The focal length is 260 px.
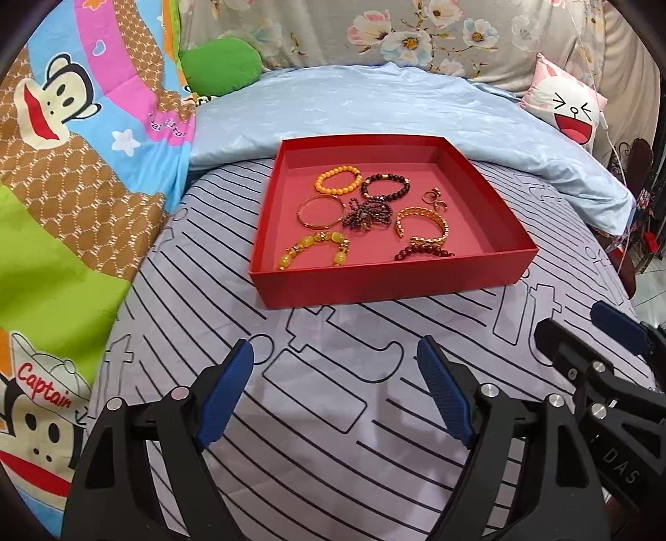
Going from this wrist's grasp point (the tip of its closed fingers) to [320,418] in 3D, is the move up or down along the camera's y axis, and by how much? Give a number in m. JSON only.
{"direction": "down", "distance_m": 0.066}

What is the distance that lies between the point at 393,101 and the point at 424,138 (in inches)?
10.46

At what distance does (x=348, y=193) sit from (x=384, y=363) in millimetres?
210

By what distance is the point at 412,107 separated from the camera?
0.47 meters

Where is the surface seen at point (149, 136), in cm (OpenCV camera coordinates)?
(-35.4, -25.8, 34.7)

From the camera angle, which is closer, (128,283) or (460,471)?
(460,471)

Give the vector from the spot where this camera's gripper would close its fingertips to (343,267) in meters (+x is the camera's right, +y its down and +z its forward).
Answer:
(0.007, -0.037, 0.039)

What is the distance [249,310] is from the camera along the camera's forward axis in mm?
209

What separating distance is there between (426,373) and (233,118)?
1.860ft

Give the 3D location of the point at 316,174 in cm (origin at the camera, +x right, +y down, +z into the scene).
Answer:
(-2.3, -13.3, 33.7)

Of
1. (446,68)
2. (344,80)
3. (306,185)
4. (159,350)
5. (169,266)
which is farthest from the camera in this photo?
(446,68)

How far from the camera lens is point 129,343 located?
184 millimetres

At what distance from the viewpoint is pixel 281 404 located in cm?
16.0

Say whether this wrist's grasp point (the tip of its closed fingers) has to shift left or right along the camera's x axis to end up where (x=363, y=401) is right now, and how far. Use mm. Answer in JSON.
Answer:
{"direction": "right", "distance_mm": 21}

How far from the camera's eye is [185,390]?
0.215 feet

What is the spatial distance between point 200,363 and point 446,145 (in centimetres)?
39.9

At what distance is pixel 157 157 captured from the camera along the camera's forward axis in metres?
0.34

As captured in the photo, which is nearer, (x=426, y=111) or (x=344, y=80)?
(x=426, y=111)

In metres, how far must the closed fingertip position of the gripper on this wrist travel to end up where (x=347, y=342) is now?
0.06

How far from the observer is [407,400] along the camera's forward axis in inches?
6.19

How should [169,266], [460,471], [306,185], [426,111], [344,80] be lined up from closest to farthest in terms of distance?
[460,471]
[169,266]
[306,185]
[426,111]
[344,80]

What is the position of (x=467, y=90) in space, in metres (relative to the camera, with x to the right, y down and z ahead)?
(0.496, -0.663, 0.675)

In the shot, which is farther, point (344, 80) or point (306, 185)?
point (344, 80)

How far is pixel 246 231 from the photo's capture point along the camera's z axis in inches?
10.75

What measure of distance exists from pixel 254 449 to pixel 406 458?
0.10 m

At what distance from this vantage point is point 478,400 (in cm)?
6.3

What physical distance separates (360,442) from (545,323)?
0.13 m
